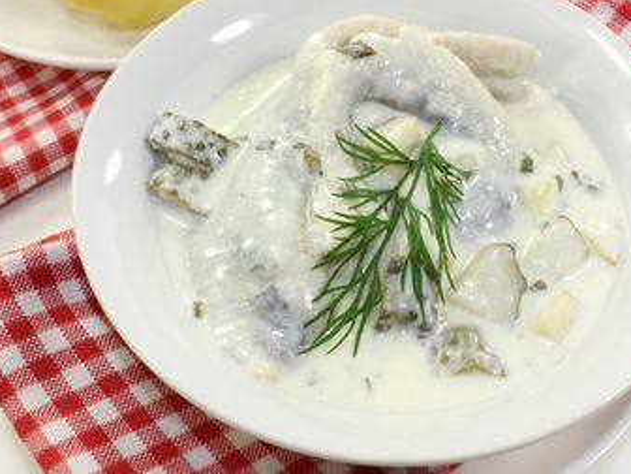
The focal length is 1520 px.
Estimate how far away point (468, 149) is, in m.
0.54
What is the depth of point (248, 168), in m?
0.53
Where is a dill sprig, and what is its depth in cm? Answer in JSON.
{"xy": [380, 230], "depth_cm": 51.0}
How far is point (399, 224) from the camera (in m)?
0.52
